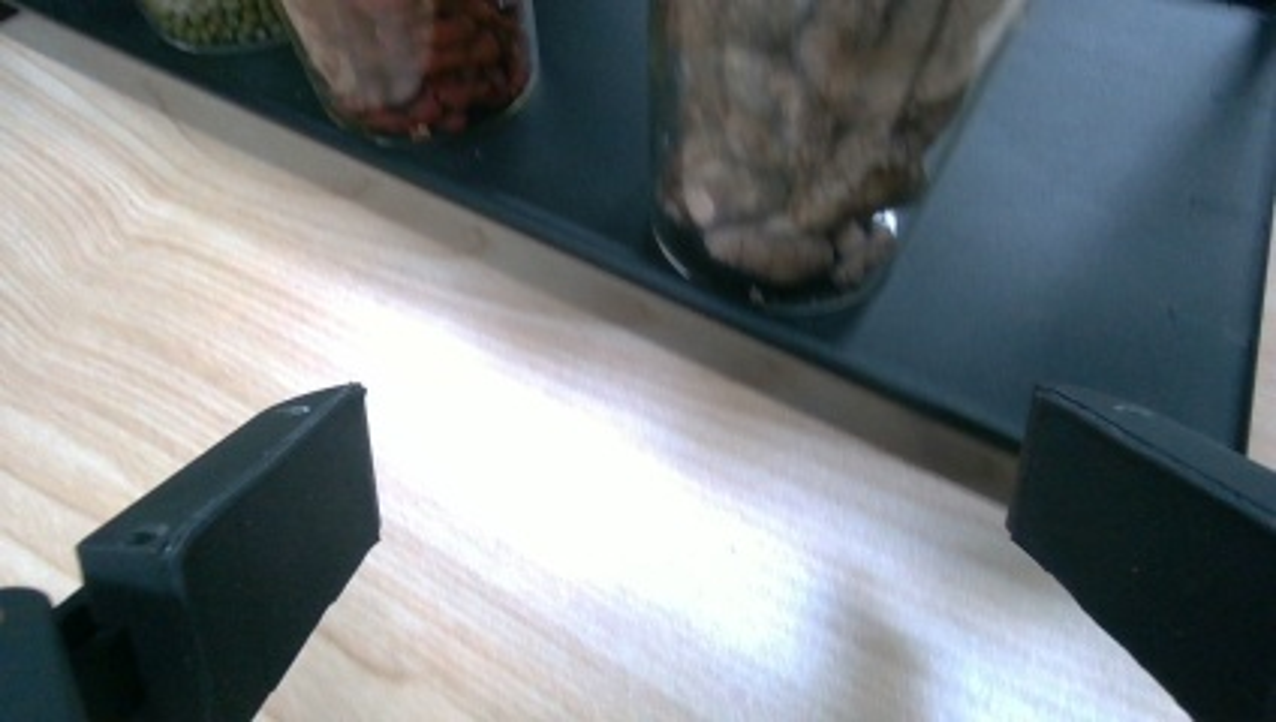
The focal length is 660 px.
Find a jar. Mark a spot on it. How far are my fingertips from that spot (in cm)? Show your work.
Where the fingertips would meet: pixel (688, 398), depth ≈ 11.2 cm
Jar: pixel (419, 64), depth ≈ 16.2 cm
Forward = object depth − fingertip depth = 16.2 − 11.2 = 5.0 cm
Right of the fingertips ≈ -6.3 cm
Down from the fingertips ≈ -8.0 cm
Straight-line distance = √(forward² + right² + down²) = √(5.0² + (-6.3)² + (-8.0)²) = 11.3 cm
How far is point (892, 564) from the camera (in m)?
0.132
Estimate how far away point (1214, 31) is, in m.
0.199
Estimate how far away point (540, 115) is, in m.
0.186
